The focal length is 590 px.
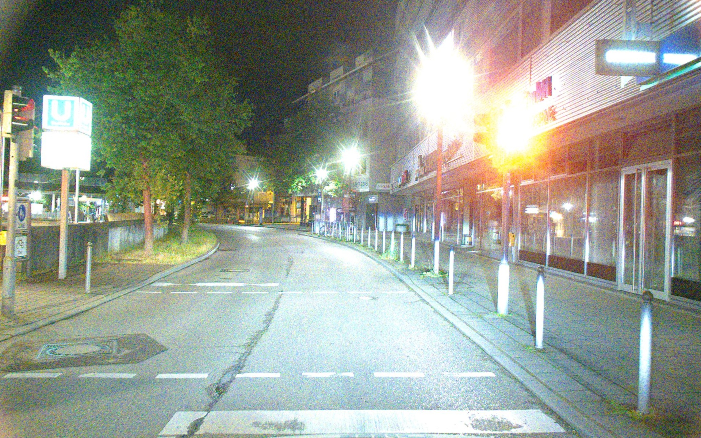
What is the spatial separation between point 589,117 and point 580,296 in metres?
3.19

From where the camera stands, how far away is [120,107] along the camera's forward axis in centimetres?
1671

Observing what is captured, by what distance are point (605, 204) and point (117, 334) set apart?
10687 millimetres

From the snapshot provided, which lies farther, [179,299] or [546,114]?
[546,114]

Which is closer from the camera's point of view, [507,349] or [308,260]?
[507,349]

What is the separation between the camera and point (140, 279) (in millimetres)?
13328

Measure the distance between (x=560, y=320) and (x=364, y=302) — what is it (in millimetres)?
3509

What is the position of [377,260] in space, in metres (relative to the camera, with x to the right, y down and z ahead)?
(0.70, 1.44, 19.60)

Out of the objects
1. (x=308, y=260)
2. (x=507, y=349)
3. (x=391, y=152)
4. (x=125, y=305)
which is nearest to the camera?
(x=507, y=349)

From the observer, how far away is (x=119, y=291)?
11552 mm

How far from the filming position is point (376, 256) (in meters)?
20.8

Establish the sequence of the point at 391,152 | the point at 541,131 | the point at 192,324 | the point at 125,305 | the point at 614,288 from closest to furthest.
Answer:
the point at 192,324, the point at 125,305, the point at 614,288, the point at 541,131, the point at 391,152

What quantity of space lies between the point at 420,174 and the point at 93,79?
1670cm

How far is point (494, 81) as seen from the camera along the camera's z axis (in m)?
18.8

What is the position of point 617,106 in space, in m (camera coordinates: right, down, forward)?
(4.41, -1.76, 9.95)

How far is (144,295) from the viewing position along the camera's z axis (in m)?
11.2

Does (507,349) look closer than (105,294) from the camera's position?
Yes

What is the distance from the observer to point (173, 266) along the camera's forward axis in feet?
52.5

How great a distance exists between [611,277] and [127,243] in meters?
15.8

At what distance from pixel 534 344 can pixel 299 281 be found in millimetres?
7527

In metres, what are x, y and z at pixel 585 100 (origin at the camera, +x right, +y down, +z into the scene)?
(4.29, -2.05, 11.05)

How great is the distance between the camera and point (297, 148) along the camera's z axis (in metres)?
51.6

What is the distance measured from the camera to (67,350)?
669 cm
